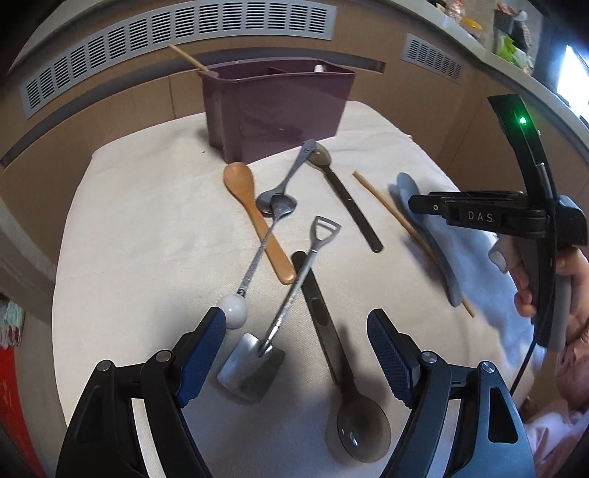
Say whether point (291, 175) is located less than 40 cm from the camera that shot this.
yes
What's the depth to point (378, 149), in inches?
roughly 11.6 in
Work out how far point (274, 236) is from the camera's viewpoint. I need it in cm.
roughly 18.6 cm
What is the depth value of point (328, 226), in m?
roughly 0.201 m
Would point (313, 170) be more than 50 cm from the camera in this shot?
no
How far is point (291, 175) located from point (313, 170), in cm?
roughly 2.8 cm
